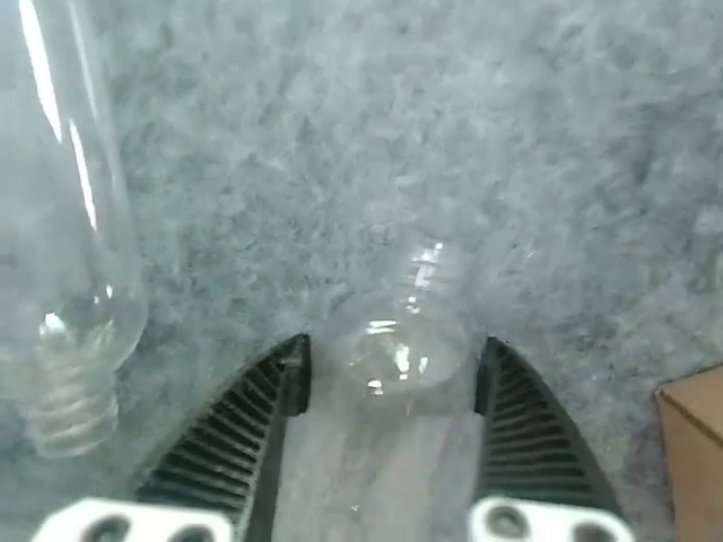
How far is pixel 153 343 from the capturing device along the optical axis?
0.445 feet

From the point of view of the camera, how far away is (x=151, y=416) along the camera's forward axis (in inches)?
5.57

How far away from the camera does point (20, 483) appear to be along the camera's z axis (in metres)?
0.145

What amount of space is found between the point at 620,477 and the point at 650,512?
1.8 centimetres

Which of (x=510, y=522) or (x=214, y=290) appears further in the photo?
(x=214, y=290)

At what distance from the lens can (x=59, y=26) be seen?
11.3cm

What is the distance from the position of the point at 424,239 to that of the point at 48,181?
9.2 cm

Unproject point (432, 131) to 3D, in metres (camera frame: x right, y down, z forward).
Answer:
(0.015, -0.034, 0.124)

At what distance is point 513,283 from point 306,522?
0.310 ft

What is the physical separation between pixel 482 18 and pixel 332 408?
107mm

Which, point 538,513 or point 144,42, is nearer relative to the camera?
point 538,513

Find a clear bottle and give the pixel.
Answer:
[397, 358]

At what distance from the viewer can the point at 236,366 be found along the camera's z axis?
0.139 meters

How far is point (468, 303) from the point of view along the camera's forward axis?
13.8 centimetres

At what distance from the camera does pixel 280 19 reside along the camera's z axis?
11.6cm

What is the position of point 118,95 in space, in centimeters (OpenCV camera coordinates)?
(-5.9, -4.1, 11.8)

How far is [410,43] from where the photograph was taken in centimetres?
11.9
